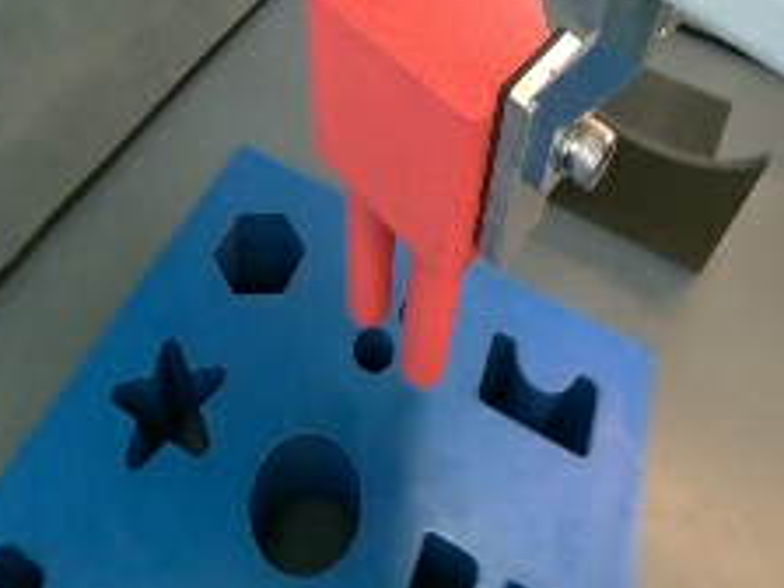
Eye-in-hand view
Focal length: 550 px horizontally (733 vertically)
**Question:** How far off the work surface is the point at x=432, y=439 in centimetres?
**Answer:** 5.0

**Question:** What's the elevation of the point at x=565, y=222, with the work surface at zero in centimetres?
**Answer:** 0.0

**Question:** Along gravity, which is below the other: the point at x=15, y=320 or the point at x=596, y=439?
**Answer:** point at x=15, y=320

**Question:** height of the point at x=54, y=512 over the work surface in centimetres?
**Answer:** 5.0

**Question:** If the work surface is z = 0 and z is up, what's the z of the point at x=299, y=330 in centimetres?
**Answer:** 5.0

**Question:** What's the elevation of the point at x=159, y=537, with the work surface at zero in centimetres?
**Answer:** 5.0

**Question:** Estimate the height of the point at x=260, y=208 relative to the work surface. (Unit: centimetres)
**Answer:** 5.0

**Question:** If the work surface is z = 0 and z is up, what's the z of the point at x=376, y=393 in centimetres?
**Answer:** 5.0

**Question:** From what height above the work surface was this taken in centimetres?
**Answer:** 25.7

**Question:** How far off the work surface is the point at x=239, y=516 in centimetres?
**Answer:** 5.0

